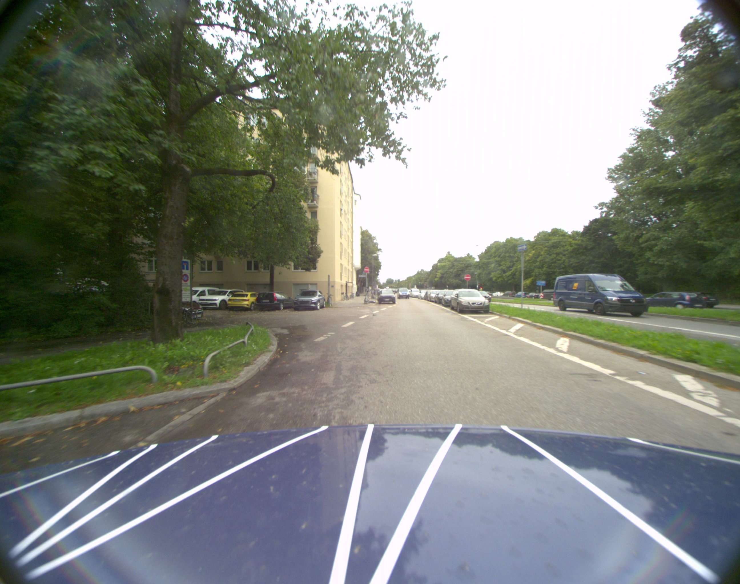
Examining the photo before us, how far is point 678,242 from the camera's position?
33.1 metres

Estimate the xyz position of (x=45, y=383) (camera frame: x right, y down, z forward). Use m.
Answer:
(-4.66, 1.27, 3.72)

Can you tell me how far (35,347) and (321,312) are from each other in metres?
12.9

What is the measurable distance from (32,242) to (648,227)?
182 ft

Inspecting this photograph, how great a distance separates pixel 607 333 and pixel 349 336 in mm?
7441

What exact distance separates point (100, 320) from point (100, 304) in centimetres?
132

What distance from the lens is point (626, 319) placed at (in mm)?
13059

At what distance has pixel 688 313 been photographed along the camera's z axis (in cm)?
1347

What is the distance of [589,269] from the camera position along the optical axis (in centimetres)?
4635

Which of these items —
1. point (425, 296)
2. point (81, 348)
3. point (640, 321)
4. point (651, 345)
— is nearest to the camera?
point (651, 345)

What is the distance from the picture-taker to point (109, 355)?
487cm

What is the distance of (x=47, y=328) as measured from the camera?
27.3ft

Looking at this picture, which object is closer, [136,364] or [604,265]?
[136,364]

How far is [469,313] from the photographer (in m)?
16.0

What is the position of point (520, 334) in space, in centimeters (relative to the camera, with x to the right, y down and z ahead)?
(489, 130, 853)

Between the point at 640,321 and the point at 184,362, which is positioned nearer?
the point at 184,362

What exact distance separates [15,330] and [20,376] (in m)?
5.68

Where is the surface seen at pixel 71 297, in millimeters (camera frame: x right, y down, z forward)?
(-9495, 97, 8231)

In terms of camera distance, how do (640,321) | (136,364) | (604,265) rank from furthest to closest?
(604,265) > (640,321) > (136,364)

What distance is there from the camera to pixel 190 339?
7328 millimetres

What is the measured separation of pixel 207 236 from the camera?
47.5 feet

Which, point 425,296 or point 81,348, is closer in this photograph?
point 81,348

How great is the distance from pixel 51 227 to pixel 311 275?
22406 millimetres
